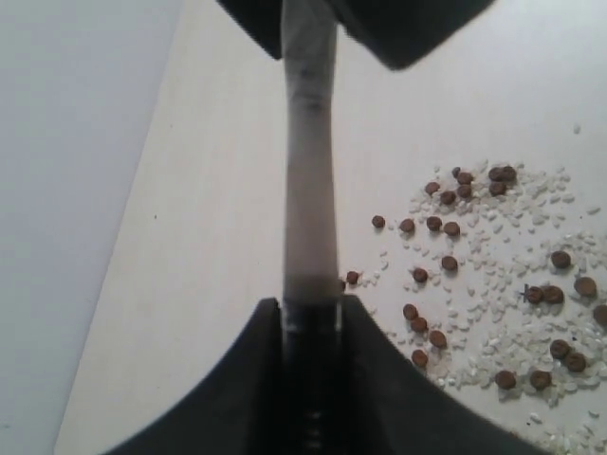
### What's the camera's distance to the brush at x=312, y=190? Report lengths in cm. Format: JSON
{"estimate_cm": 9.8}

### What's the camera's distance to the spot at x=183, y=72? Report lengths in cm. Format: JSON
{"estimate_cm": 53.1}

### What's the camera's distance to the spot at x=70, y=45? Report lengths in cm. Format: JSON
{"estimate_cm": 47.3}

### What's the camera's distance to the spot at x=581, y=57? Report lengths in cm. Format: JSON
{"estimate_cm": 24.2}

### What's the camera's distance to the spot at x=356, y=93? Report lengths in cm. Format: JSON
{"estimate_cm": 33.7}

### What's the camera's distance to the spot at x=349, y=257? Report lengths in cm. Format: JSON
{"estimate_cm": 27.9}

